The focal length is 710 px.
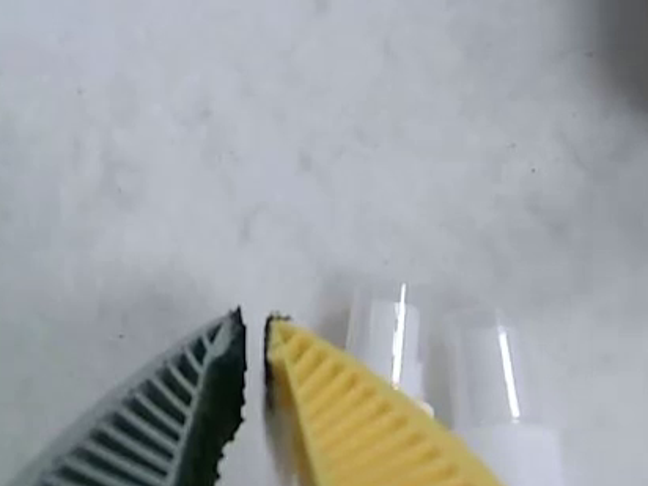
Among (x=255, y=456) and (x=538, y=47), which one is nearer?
(x=255, y=456)

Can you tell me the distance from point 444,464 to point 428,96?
4.55 inches

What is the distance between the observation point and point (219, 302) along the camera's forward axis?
0.554 ft

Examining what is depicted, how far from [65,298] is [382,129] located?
90 millimetres

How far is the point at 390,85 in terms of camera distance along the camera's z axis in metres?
0.19

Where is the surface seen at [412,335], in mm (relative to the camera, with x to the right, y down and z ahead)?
(20, 21, 163)

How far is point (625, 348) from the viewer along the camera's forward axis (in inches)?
6.29

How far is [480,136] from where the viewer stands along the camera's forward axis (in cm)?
18.1

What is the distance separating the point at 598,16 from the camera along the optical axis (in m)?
0.19

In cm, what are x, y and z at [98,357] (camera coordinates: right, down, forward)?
(-5.3, 2.7, 16.6)

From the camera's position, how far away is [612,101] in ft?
0.60

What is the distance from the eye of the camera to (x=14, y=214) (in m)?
0.18

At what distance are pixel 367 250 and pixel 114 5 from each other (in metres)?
0.11

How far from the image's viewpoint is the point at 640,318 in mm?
162

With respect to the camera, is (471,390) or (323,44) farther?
(323,44)

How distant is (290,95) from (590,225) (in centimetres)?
8.2

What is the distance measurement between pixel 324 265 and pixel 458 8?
8.4 centimetres

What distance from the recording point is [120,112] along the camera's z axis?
0.625 ft

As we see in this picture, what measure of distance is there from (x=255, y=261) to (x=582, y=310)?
2.98 inches

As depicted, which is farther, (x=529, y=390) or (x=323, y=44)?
(x=323, y=44)

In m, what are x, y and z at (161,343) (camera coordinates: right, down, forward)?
(-0.038, 0.024, 0.166)
